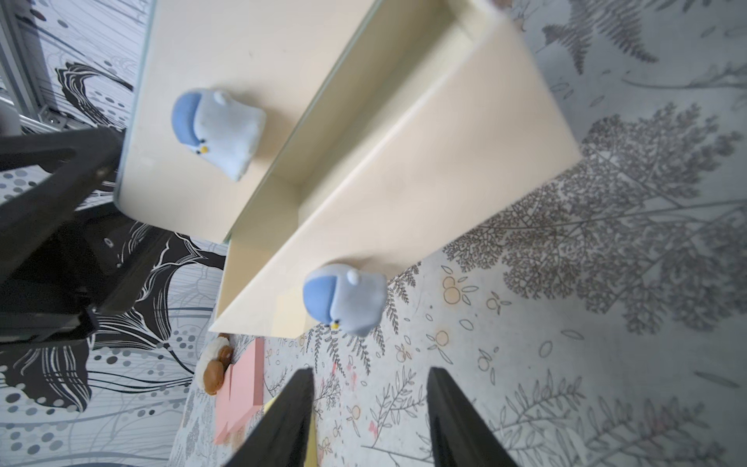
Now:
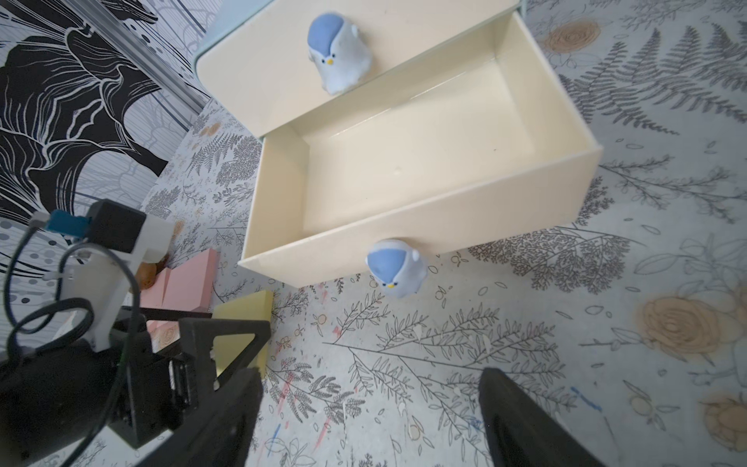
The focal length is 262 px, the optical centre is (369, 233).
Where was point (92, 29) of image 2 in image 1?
hidden
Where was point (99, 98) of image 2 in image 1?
hidden
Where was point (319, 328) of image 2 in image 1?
[355, 425]
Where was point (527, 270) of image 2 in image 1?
[610, 301]
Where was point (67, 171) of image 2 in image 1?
[158, 293]
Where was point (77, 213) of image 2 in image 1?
[172, 325]
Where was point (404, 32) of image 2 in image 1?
[291, 63]
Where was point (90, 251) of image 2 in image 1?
moved
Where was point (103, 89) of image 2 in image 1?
hidden
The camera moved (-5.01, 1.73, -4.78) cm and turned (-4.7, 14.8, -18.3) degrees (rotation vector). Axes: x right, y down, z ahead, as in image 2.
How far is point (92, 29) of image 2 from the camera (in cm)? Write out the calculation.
In image 1: hidden, so can't triangulate
Estimated depth ≈ 53.9 cm
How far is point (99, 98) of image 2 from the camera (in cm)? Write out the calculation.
In image 1: hidden, so can't triangulate
Estimated depth ≈ 55.3 cm
